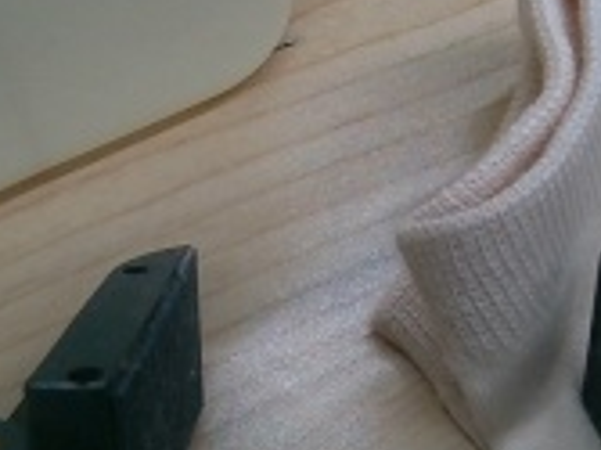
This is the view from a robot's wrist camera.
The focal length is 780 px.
(1) Say how far the point at [12, 5] is from the ribbed cuff @ [494, 282]. Roughly is fine. Use a full sentence.
Solution: The distance separating the point at [12, 5] and the ribbed cuff @ [494, 282] is roughly 6 centimeters.
(2) Which one is closer to the lens, the point at [286, 433] or the point at [124, 433], in this image? Use a full sentence.
Solution: In this photo, of the point at [286, 433] and the point at [124, 433], the one closer to the camera is the point at [124, 433].
(3) Under 13 centimeters from the camera, the ribbed cuff @ [494, 282]?
Solution: yep
(4) Camera distance of the point at [62, 325]? Roughly is fine. Use a full sentence.
Solution: From the look of it, the point at [62, 325] is 11 centimeters from the camera.
(5) Is the point at [570, 156] set back farther from the camera than the point at [372, 124]?
Solution: nope
(6) Range to the point at [491, 419]? Roughly is fine. Use a full sentence.
Solution: From the lens, the point at [491, 419] is about 10 centimeters away.
(7) What is the Euclidean distance between the point at [570, 156] and the point at [286, 433]? Roughly is fine. Use a full sentence.
Solution: A string stretched from the point at [570, 156] to the point at [286, 433] would measure 5 centimeters.
(8) distance the point at [124, 433] and the point at [491, 419]
Roughly is fine. Use a full sentence.
Solution: The straight-line distance between the point at [124, 433] and the point at [491, 419] is 5 centimeters.
